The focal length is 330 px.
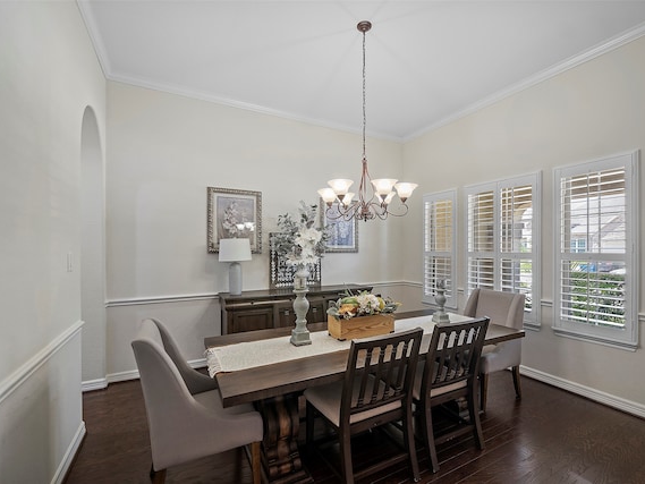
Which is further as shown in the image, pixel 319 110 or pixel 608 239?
pixel 319 110

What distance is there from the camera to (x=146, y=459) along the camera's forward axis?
7.45ft

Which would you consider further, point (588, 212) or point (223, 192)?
point (223, 192)

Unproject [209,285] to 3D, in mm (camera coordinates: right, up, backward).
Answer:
(-1343, -513, -3964)

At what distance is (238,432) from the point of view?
5.90ft

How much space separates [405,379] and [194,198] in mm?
3065

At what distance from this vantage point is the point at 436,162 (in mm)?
4764

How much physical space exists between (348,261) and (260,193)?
64.9 inches

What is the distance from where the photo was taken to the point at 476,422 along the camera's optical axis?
2317mm

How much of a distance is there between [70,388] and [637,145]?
4755 millimetres

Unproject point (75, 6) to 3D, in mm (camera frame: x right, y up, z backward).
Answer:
(-1735, 1658, -2374)

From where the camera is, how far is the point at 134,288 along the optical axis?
11.9 feet

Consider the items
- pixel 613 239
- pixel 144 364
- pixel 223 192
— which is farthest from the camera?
pixel 223 192

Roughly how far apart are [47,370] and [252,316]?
77.3 inches

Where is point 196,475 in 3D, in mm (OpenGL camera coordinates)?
(-789, -1469, -2099)

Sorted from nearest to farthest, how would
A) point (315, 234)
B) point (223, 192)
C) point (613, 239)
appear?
1. point (315, 234)
2. point (613, 239)
3. point (223, 192)

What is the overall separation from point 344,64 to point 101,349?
3.73 metres

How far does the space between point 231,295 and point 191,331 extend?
0.67 metres

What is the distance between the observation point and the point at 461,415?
8.82 ft

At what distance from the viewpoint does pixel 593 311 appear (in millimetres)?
2968

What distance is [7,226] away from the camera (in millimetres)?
1433

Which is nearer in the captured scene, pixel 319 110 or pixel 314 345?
pixel 314 345

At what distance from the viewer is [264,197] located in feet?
14.1
